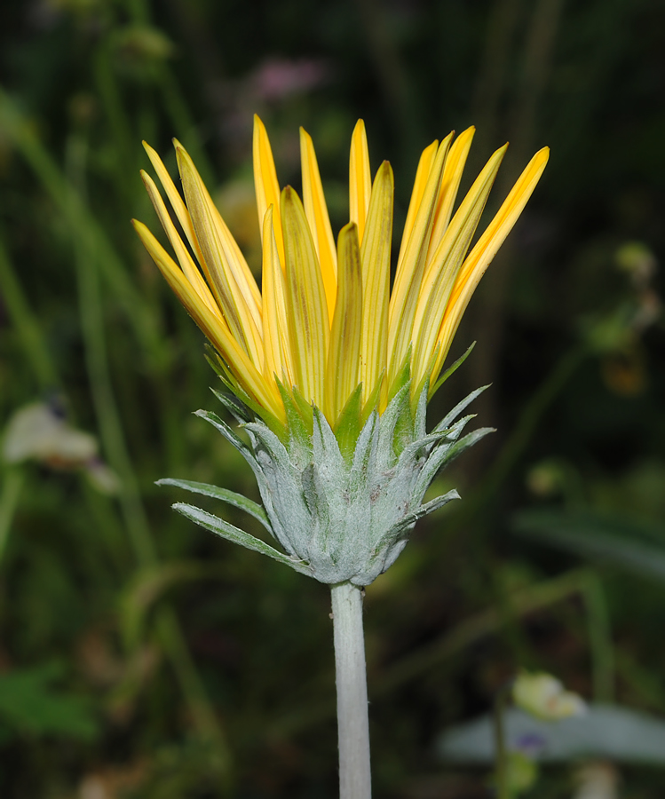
Question: Estimate the distance between the camera and pixel (389, 446).
Answer: 0.140 m

Question: Estimate the distance between the camera and pixel (368, 528).
Answer: 0.138 m

Question: Estimate the distance between the camera and the yellow petal at (376, 281).
Answer: 0.136 m

Question: Estimate the distance between the camera and the white flower in background at (546, 697).
Answer: 0.189 m

Question: Estimate the distance between the camera and pixel (408, 295).
Answer: 0.140 m

